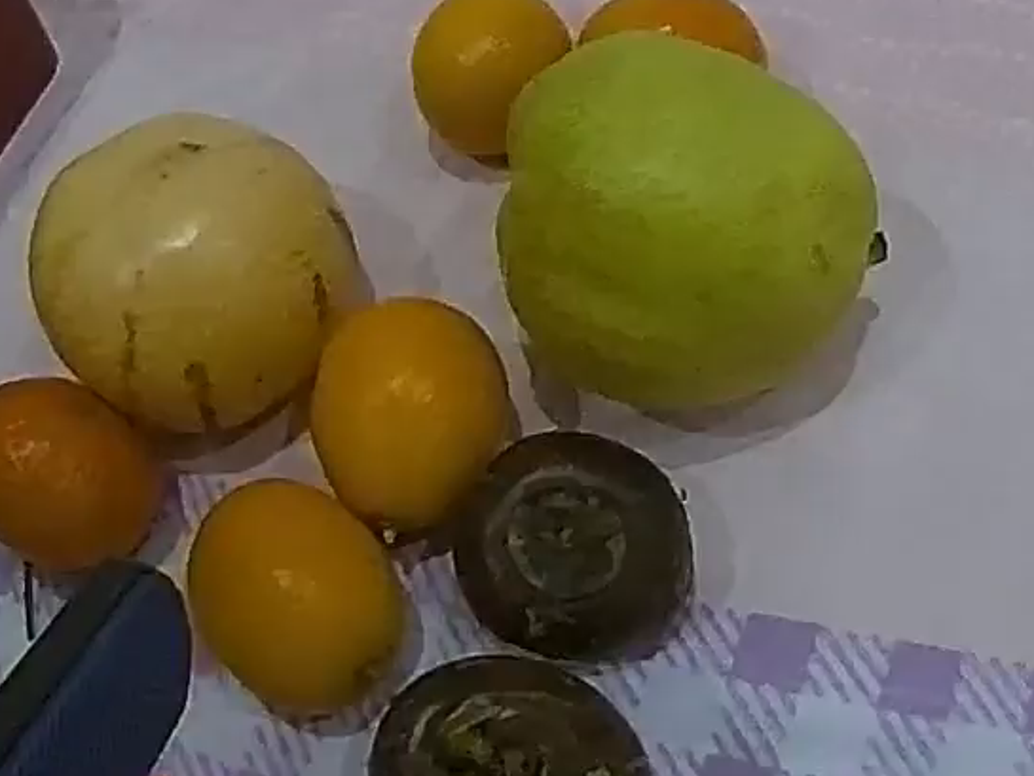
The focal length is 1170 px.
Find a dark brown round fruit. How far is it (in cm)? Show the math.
Pixel: (575, 558)
Edge pixels: (473, 491), (683, 608)
Apparent span = √((683 − 473)² + (608 − 491)²) = 240 px
Real span ≈ 3.9 cm
Distance from the camera = focal length × real span ÷ apparent span = 1170 × 3.9 ÷ 240 = 19.0 cm
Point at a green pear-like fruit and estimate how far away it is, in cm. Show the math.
Pixel: (691, 207)
Edge pixels: (508, 165), (855, 293)
Apparent span = √((855 − 508)² + (293 − 165)²) = 370 px
Real span ≈ 6.0 cm
Distance from the camera = focal length × real span ÷ apparent span = 1170 × 6.0 ÷ 370 = 19.0 cm
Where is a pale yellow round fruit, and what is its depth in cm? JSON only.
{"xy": [196, 268], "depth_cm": 18.8}
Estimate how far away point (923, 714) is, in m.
0.177
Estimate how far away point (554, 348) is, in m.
0.191
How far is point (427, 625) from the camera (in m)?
0.192
